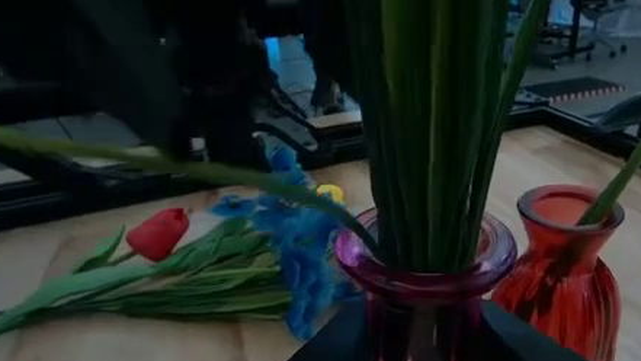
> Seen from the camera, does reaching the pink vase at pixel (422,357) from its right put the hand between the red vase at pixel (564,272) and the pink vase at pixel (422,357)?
yes
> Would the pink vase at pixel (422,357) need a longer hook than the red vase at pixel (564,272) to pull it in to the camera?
no
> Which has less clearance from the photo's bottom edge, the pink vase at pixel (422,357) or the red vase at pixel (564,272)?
the pink vase
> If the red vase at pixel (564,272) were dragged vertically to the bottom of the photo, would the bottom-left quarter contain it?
no
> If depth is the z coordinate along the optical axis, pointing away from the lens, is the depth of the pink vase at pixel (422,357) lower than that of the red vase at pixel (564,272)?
yes
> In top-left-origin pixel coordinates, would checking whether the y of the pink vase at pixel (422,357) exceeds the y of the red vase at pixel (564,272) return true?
yes
